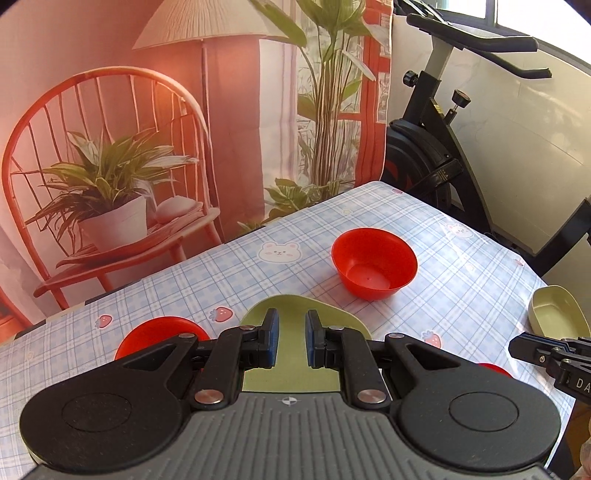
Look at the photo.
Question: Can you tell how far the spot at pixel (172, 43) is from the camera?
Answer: 30.0 cm

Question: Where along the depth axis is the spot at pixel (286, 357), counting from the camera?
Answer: 26.8 cm

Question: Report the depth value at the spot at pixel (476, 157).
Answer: 79.0 cm

